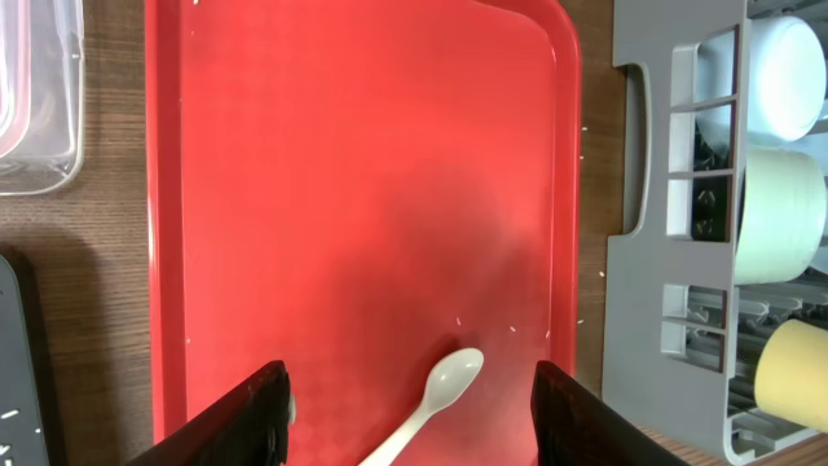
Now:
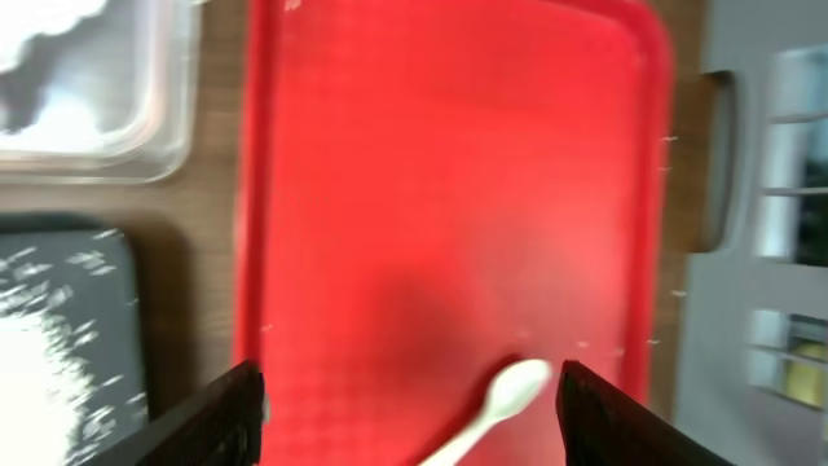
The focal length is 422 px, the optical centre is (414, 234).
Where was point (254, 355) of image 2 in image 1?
[177, 369]
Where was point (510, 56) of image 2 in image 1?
[428, 51]
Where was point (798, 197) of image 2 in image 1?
[694, 180]
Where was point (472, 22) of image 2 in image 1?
[389, 17]
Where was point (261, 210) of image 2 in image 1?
[174, 217]
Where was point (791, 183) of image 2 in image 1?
[688, 167]
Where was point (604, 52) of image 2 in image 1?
[520, 46]
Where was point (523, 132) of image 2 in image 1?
[445, 126]
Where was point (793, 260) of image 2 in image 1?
[693, 238]
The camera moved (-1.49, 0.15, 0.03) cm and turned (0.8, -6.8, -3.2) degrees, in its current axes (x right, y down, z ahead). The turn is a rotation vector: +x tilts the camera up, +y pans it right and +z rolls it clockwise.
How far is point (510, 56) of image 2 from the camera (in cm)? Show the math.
In image 1: (428, 51)
Lens distortion: small
Corrected for the turn = (428, 51) rotated by (-0.8, 6.8, 3.2) degrees = (488, 58)
Parallax in x = 488 - 510 = -22 px
Pixels from centre = 488 - 414 = 74 px
Depth = (focal length * move right - pixels from centre * move ahead) / parallax = (422 * (-1.49) - 74 * 0.03) / (-22) = (-628.78 - 2.22) / (-22) = -631 / (-22) = 28.7 cm
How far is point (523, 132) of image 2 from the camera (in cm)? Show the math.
In image 1: (445, 126)
Lens distortion: small
Corrected for the turn = (445, 126) rotated by (-0.8, 6.8, 3.2) degrees = (502, 134)
Parallax in x = 502 - 523 = -21 px
Pixels from centre = 502 - 414 = 88 px
Depth = (focal length * move right - pixels from centre * move ahead) / parallax = (422 * (-1.49) - 88 * 0.03) / (-21) = (-628.78 - 2.64) / (-21) = -631.42 / (-21) = 30.1 cm
